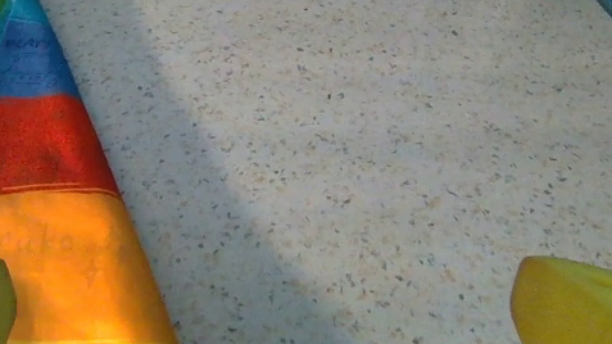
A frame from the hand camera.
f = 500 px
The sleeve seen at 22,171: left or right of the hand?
left
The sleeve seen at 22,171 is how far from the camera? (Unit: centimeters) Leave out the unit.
20.7
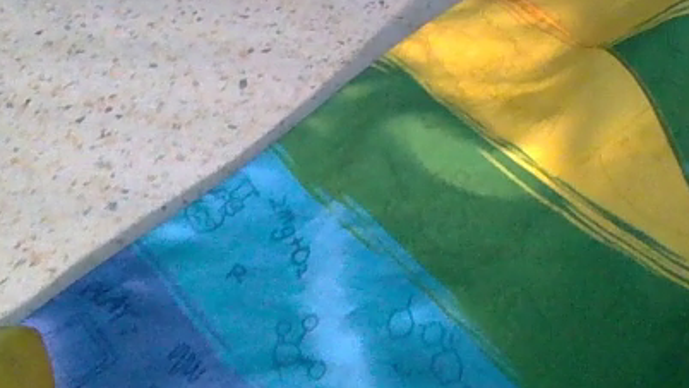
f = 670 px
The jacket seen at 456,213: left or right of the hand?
right
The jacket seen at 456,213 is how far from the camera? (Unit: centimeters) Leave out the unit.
21.4
